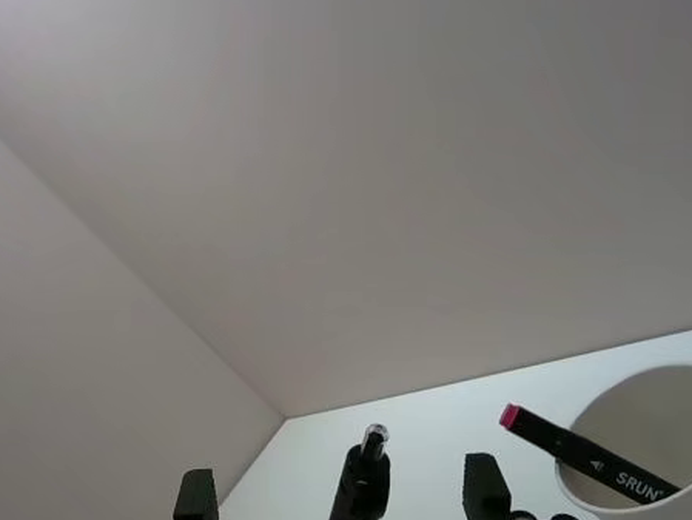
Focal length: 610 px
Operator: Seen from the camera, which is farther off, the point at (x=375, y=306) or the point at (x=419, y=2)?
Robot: The point at (x=375, y=306) is further.
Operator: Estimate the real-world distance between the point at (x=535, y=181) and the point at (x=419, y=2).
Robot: My estimate is 15.9 centimetres.
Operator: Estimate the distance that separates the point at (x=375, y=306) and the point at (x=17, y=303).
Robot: The distance is about 49.9 centimetres.
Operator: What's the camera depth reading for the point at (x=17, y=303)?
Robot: 81.2 centimetres or so.
